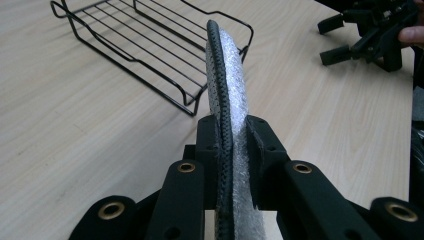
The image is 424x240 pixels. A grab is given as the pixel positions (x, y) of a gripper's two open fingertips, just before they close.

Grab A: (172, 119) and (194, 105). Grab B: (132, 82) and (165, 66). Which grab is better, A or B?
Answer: B

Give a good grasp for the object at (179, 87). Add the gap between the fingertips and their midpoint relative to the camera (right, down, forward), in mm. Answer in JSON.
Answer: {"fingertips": [[134, 85], [178, 81]], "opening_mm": 51, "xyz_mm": [-65, -43, 256]}

